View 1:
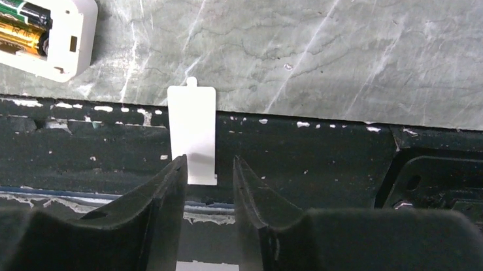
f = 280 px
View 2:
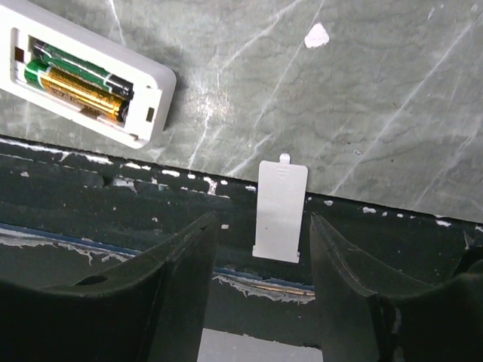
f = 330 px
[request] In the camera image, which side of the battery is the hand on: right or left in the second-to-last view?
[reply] right
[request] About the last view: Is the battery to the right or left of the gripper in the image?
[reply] left
